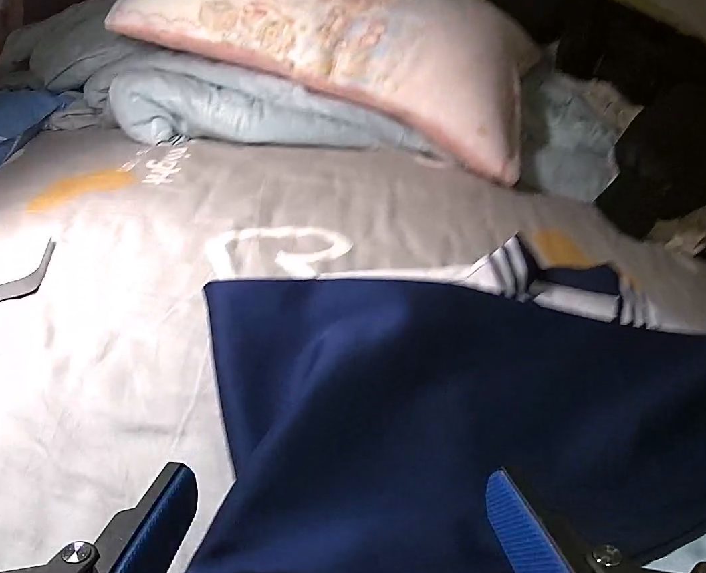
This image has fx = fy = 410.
Measured in 3D, the distance from the pillow seen at (341, 38) to the surface at (19, 488) is 58.4 cm.
The navy jacket seen at (475, 419) is at a depth of 18.3 cm.
Measured from the camera, the closer of the surface at (19, 488) and the surface at (42, 255) is the surface at (19, 488).
As the crow flies, the navy jacket seen at (475, 419) to the grey bedsheet seen at (73, 325) is 24.6 cm.
The scene depth at the surface at (245, 240) is 34.3 cm.
The estimated distance from the surface at (245, 240) to the surface at (54, 482) is 24.8 cm.
Ranking the grey bedsheet seen at (73, 325) and the surface at (384, 93) by depth, the farther comes out as the surface at (384, 93).
